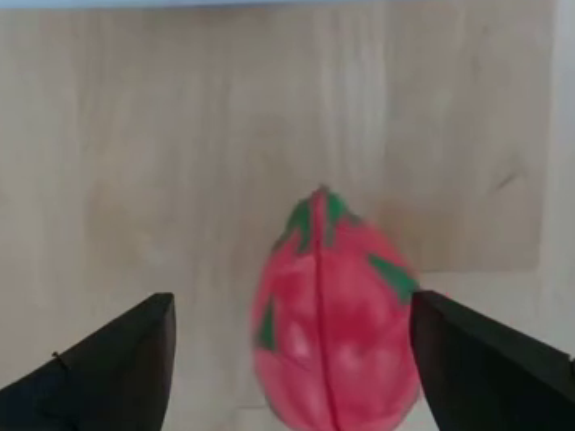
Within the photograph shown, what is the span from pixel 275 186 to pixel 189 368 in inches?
2.63

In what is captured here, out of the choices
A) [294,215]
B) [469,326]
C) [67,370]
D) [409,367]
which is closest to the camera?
[67,370]

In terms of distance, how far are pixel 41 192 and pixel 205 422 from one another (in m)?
0.093

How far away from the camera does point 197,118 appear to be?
0.158 meters

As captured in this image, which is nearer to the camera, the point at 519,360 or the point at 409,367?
the point at 519,360

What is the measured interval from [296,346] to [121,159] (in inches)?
3.11

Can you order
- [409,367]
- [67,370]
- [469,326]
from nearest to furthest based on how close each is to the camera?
[67,370] → [469,326] → [409,367]

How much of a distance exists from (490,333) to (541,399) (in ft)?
0.061

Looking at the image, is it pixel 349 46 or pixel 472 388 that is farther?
pixel 349 46

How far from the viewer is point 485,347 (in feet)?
0.262

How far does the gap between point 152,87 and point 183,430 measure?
0.371 ft

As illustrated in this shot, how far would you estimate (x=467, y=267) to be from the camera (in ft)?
0.547

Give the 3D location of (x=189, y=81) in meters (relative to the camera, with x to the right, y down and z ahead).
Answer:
(-0.030, -0.040, 0.156)

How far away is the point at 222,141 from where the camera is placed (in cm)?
15.9

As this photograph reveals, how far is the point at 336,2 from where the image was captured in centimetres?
15.4

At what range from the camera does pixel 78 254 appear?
16.3 cm

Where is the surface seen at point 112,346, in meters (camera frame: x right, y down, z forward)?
(-0.026, 0.020, 0.076)

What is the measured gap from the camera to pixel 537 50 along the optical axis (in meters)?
0.157

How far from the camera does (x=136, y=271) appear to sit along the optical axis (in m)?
0.165

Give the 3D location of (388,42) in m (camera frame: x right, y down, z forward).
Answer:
(0.029, -0.050, 0.156)

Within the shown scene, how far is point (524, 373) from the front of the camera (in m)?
0.071

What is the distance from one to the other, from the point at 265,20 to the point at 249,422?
0.128m

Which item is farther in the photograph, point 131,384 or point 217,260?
point 217,260
